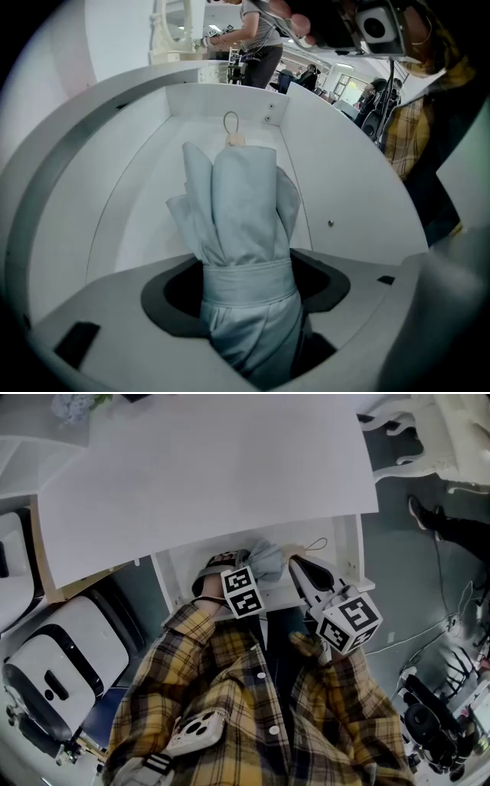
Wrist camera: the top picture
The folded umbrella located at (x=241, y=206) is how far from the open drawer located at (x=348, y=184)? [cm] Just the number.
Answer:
10.0
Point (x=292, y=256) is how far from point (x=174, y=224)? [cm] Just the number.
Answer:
12.6
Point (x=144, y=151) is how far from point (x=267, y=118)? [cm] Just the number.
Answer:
27.8
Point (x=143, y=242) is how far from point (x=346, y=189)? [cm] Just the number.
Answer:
21.8
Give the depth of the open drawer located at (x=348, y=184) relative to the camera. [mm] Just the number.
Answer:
87
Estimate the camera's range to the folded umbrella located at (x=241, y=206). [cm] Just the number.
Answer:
8.0
